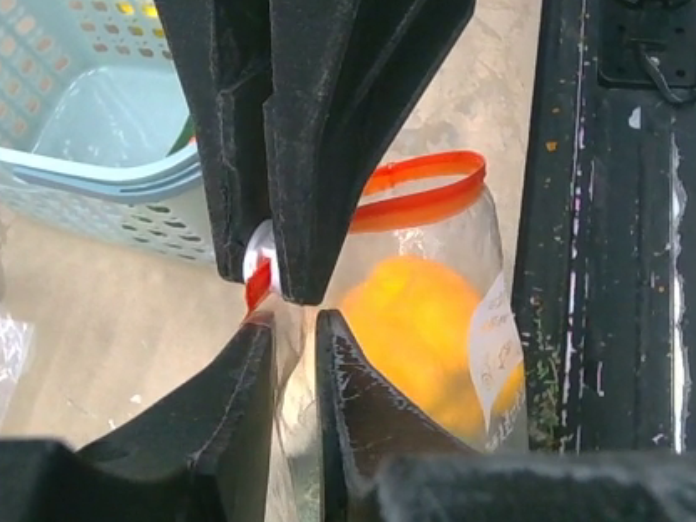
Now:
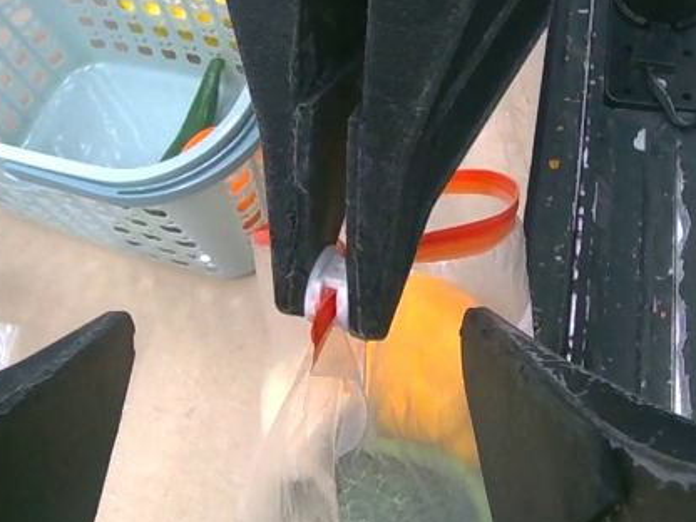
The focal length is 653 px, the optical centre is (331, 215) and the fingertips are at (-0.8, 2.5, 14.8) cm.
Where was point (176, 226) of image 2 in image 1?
[180, 221]
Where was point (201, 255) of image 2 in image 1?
[207, 248]
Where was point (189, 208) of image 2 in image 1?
[191, 203]
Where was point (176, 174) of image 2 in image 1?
[176, 170]
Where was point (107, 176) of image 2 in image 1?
[111, 175]
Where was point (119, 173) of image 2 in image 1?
[123, 172]
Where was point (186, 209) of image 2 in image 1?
[188, 204]
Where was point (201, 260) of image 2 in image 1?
[207, 253]
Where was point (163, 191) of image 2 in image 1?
[164, 187]
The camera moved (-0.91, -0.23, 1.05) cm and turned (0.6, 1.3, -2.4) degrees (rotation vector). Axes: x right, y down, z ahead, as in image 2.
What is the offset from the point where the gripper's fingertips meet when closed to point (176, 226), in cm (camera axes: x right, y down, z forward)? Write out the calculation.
Same point in image 1: (180, 221)
Lens distortion: small
With the camera's turn undone = (180, 221) rotated by (-0.6, -1.3, 2.4) degrees = (164, 221)
Parallax in x = 164 − 176 = -12 px
Pixels from centre = 164 − 331 = -167 px
Depth = (focal length × move right − pixels from centre × move ahead) ÷ parallax = (653 × (-0.91) − (-167) × 1.05) ÷ (-12) = (-594.23 − (-175.35)) ÷ (-12) = -418.88 ÷ (-12) = 34.9 cm
Right of the camera = (x − centre x) × depth ÷ focal length = (176 − 331) × 34.9 ÷ 653 = -8.3 cm
Down from the camera = (y − centre y) × depth ÷ focal length = (226 − 215) × 34.9 ÷ 653 = 0.6 cm
From the fingertips = (right, down, depth) − fingertips = (-8.3, 0.6, 34.9) − (-0.8, 2.5, 14.8) = (-7.5, -1.9, 20.1) cm
Would closing now pinch that exact spot? no
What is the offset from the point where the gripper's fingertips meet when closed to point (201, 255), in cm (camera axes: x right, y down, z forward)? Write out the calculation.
Same point in image 1: (207, 248)
Lens distortion: small
With the camera's turn undone = (207, 248) rotated by (-0.6, -1.3, 2.4) degrees = (190, 249)
Parallax in x = 190 − 201 = -11 px
Pixels from centre = 190 − 331 = -141 px
Depth = (focal length × move right − pixels from centre × move ahead) ÷ parallax = (653 × (-0.91) − (-141) × 1.05) ÷ (-11) = (-594.23 − (-148.05)) ÷ (-11) = -446.18 ÷ (-11) = 40.6 cm
Right of the camera = (x − centre x) × depth ÷ focal length = (201 − 331) × 40.6 ÷ 653 = -8.1 cm
Down from the camera = (y − centre y) × depth ÷ focal length = (255 − 215) × 40.6 ÷ 653 = 2.5 cm
From the fingertips = (right, down, depth) − fingertips = (-8.1, 2.5, 40.6) − (-0.8, 2.5, 14.8) = (-7.3, 0.0, 25.8) cm
Would closing now pinch that exact spot? no
